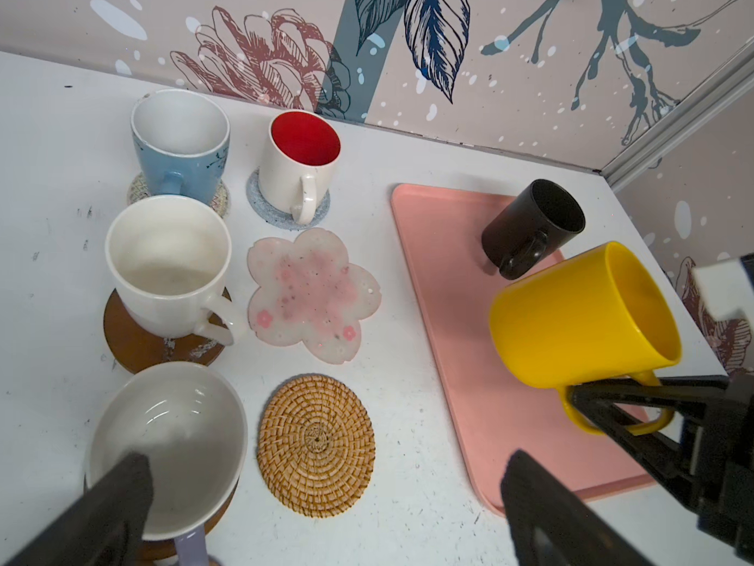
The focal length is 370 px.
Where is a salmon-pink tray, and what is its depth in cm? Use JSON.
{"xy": [438, 289], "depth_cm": 45.8}
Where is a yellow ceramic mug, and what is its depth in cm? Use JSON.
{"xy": [577, 312], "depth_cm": 24.1}
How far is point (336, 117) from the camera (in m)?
0.616
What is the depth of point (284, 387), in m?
0.337
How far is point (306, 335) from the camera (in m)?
0.375
